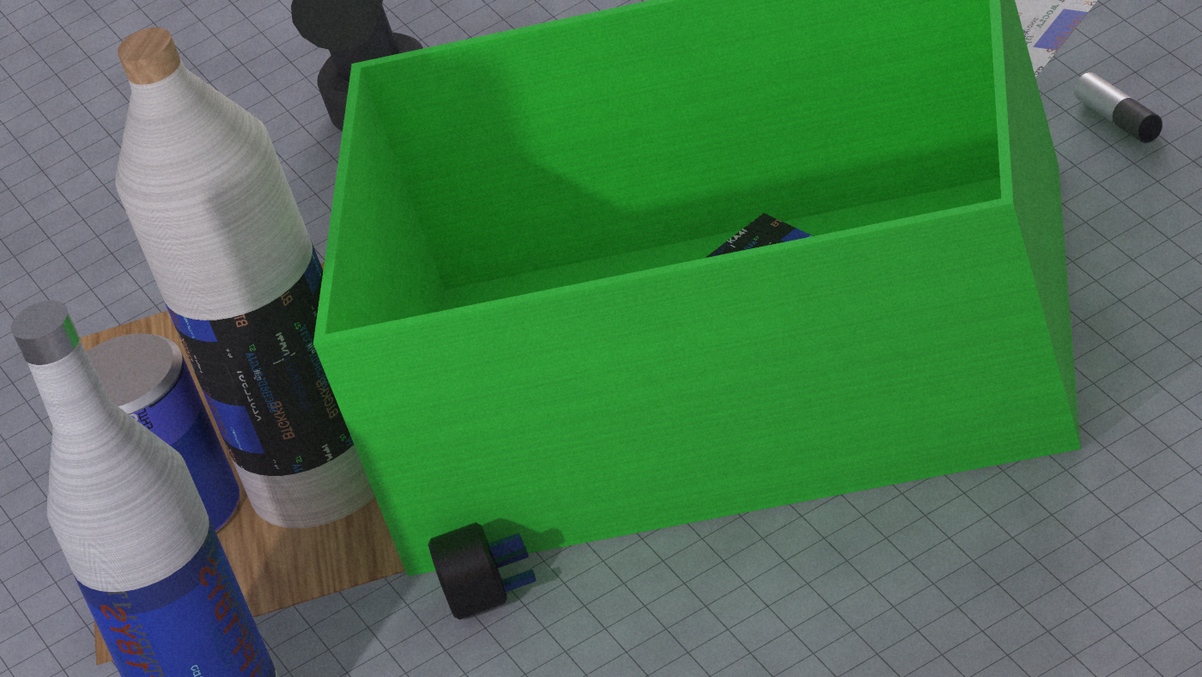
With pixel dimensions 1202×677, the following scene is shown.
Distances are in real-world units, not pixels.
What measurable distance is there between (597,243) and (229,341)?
11.26 inches

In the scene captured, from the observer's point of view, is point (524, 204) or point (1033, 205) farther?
point (524, 204)

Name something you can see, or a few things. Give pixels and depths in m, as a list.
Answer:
- bottle (134, 523): 2.242 m
- plug (476, 569): 2.384 m

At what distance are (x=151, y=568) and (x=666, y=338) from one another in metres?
0.301

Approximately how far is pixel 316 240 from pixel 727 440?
44.1cm

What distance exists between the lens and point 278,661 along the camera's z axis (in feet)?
7.960

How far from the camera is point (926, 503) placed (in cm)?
238.0

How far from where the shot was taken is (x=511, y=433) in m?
2.385

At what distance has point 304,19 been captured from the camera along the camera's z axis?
275.6 centimetres

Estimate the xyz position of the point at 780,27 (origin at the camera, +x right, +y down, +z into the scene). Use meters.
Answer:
(0.102, -0.178, 2.521)

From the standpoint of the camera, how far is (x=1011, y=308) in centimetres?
232.0

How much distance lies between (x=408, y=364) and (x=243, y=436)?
159 millimetres

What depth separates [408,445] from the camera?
239.3 cm

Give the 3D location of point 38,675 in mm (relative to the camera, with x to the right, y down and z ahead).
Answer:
(-315, 189, 2475)

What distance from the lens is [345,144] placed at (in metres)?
2.491

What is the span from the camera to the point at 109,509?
88.14 inches
